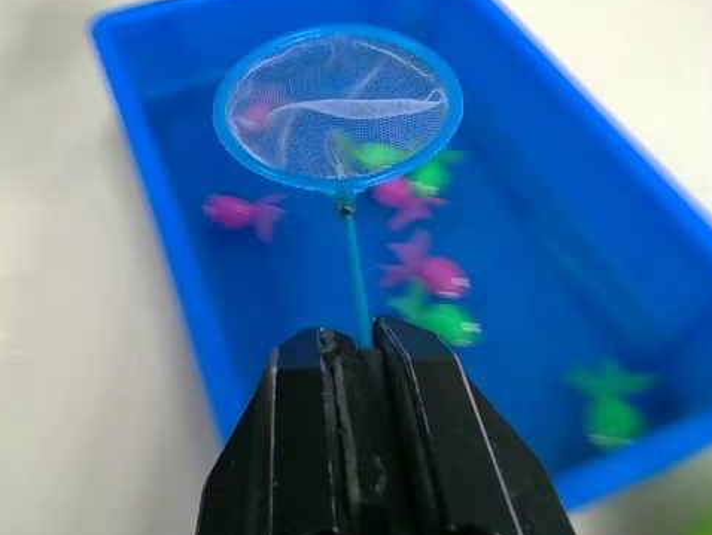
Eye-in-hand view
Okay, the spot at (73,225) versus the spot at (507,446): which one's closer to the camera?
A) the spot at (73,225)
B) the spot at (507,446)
B)

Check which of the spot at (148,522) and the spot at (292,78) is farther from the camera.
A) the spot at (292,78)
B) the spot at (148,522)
B)

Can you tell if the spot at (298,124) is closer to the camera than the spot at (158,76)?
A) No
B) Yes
B)

